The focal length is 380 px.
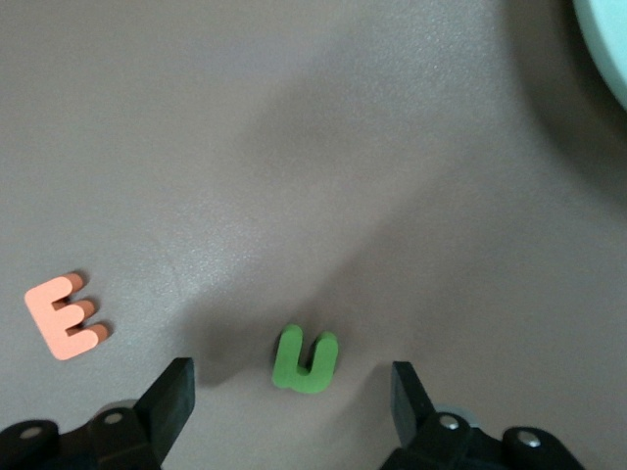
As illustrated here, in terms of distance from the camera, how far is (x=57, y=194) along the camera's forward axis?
0.500ft

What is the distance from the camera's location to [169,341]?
0.519ft

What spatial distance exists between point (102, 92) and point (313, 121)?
84mm

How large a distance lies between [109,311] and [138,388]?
0.115 ft

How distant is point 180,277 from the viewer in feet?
0.51

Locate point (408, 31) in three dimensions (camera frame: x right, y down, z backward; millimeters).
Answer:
(35, -80, -145)

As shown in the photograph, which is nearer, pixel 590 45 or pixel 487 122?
pixel 590 45

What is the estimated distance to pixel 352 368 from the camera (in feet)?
0.52

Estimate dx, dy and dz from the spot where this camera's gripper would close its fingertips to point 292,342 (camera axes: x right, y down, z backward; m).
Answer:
(0.001, -0.022, 0.015)

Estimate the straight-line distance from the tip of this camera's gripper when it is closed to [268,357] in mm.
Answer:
17

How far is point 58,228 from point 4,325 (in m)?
0.05

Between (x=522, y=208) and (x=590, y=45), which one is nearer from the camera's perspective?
(x=590, y=45)

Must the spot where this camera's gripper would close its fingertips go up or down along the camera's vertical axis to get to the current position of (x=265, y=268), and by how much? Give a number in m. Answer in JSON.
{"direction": "up", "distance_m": 0.050}

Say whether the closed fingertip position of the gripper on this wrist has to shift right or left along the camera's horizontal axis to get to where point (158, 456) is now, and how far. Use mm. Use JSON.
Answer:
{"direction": "left", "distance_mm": 41}

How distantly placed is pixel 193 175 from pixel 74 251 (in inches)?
2.31

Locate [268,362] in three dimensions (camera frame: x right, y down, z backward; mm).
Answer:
(-20, 52, -159)

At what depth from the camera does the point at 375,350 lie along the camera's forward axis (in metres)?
0.16

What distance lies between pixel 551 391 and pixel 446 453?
9.6 cm

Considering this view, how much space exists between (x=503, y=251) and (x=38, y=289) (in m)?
0.19

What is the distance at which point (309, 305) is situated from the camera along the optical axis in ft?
0.51

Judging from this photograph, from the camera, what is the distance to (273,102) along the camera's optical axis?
14.8 cm

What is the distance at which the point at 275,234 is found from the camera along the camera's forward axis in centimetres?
15.4

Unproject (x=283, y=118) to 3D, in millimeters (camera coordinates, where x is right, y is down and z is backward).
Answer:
(-13, -47, -149)

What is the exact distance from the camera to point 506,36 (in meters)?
0.14
